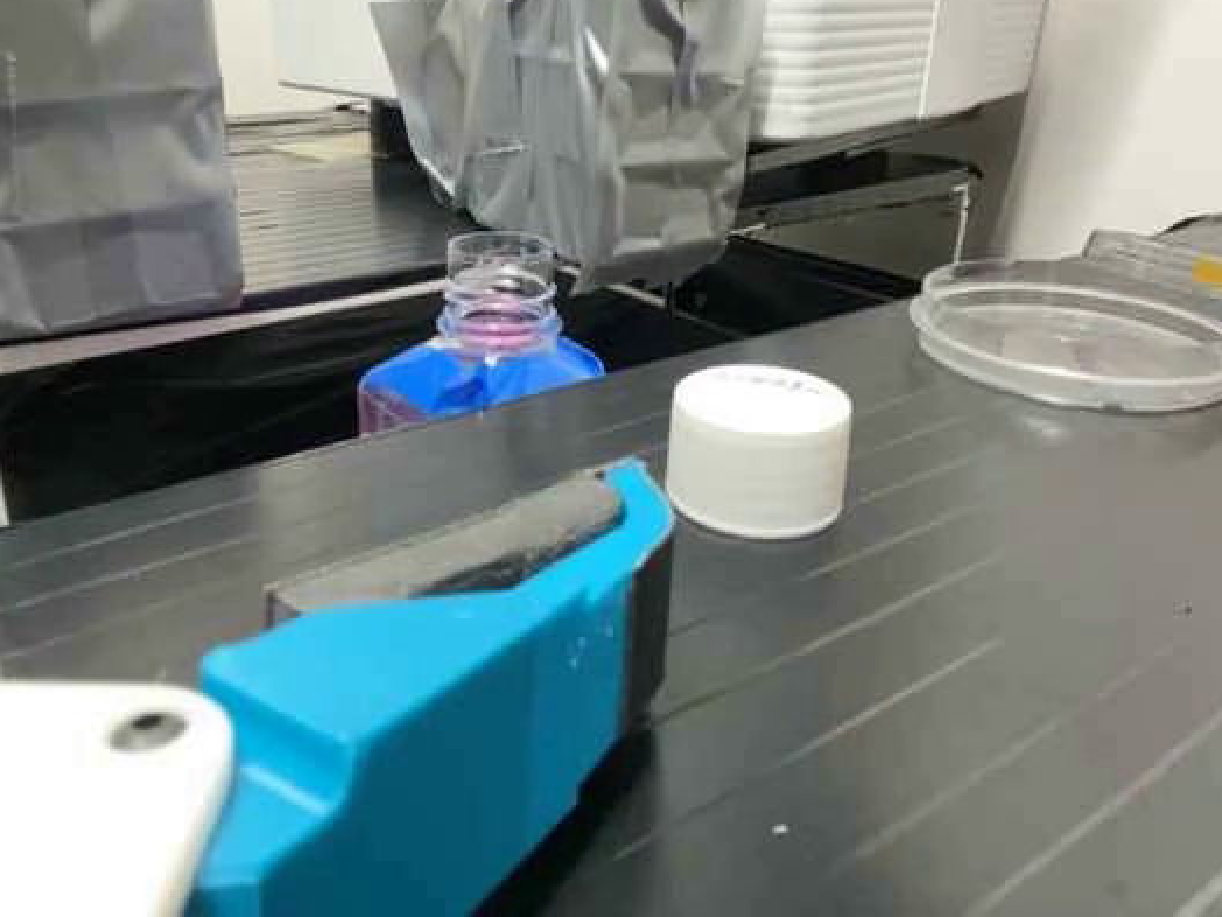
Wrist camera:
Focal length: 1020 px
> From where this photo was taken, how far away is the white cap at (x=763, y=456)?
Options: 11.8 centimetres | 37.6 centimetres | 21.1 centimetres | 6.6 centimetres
21.1 centimetres
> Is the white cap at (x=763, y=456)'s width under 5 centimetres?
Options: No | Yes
Yes
